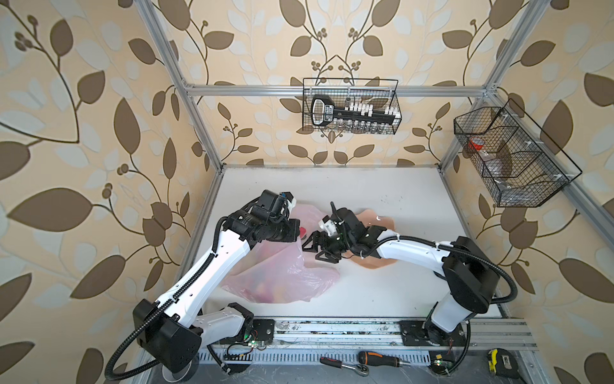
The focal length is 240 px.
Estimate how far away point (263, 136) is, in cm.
112.3
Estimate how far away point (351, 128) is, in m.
0.900
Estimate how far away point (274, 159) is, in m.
1.235
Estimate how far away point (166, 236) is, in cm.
85.6
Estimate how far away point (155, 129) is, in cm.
80.2
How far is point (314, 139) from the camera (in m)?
1.132
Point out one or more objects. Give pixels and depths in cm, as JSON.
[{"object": "black socket holder tool", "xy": [324, 111], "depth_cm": 85.2}]
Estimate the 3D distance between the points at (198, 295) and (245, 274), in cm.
34.2
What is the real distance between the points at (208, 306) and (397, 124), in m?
0.928
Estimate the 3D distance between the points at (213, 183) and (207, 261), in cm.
86.5
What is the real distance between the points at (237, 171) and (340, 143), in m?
0.543
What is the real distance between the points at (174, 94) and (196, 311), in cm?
83.5
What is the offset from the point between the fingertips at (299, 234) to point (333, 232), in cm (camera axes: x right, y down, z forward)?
11.4, -0.2, 2.2
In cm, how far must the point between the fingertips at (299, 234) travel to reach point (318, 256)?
12.5
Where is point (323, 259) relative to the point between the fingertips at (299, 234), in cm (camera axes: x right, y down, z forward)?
8.1, 9.2, 4.1
